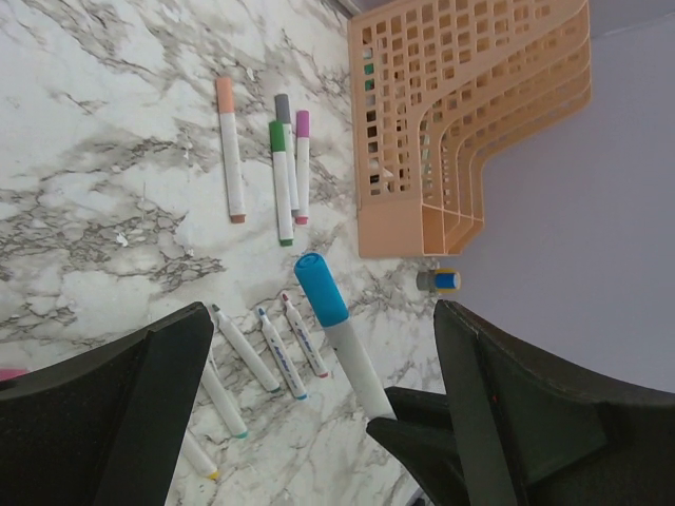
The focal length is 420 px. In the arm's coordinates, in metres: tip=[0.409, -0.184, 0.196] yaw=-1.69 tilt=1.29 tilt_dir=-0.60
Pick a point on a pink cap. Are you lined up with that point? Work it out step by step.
Pink cap: pixel (303, 115)
Spot straight below the gripper: (70, 314)
Offset right in the image ~ 0.206 m
Offset up in the image ~ 0.212 m
Image right, in the arm's axes = (cos(yaw), sin(yaw)) = (cos(-1.69), sin(-1.69)) = (-0.119, -0.993)
Image up, in the arm's axes = (-sin(yaw), cos(yaw)) = (0.993, -0.119)
Move = offset right * image right + offset up * image up = 0.206 * (-0.119, -0.993) + 0.212 * (0.993, -0.119) = (0.186, -0.230) m
New position = tip + move = (0.409, -0.184) + (0.186, -0.230) = (0.595, -0.414) m
Distance to move = sqrt(0.186**2 + (-0.230)**2) = 0.296 m
Lined up (within 0.02 m)? 0.296 >= 0.02, so no
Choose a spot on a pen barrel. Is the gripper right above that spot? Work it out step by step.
Pen barrel: pixel (350, 352)
Spot straight below the gripper: (70, 314)
Offset right in the image ~ 0.034 m
Offset up in the image ~ -0.017 m
Image right, in the arm's axes = (cos(yaw), sin(yaw)) = (cos(-1.69), sin(-1.69)) = (-0.119, -0.993)
Image up, in the arm's axes = (-sin(yaw), cos(yaw)) = (0.993, -0.119)
Move = offset right * image right + offset up * image up = 0.034 * (-0.119, -0.993) + (-0.017) * (0.993, -0.119) = (-0.021, -0.032) m
New position = tip + move = (0.409, -0.184) + (-0.021, -0.032) = (0.388, -0.216) m
Distance to move = sqrt((-0.021)**2 + (-0.032)**2) = 0.038 m
Lined up (within 0.02 m)? 0.038 >= 0.02, so no
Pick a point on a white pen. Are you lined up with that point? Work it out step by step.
White pen: pixel (285, 363)
Spot straight below the gripper: (70, 314)
Offset right in the image ~ 0.192 m
Offset up in the image ~ -0.044 m
Image right, in the arm's axes = (cos(yaw), sin(yaw)) = (cos(-1.69), sin(-1.69)) = (-0.119, -0.993)
Image up, in the arm's axes = (-sin(yaw), cos(yaw)) = (0.993, -0.119)
Move = offset right * image right + offset up * image up = 0.192 * (-0.119, -0.993) + (-0.044) * (0.993, -0.119) = (-0.067, -0.185) m
New position = tip + move = (0.409, -0.184) + (-0.067, -0.185) = (0.342, -0.369) m
Distance to move = sqrt((-0.067)**2 + (-0.185)**2) = 0.197 m
Lined up (within 0.02 m)? 0.197 >= 0.02, so no
